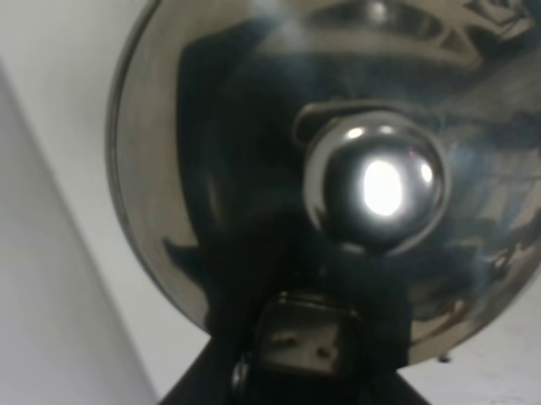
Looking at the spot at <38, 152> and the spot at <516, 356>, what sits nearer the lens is the spot at <516, 356>.
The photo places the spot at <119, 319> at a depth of 35 centimeters.
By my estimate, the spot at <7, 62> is 29 centimeters from the camera.
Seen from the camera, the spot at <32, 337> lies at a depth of 35 centimeters.
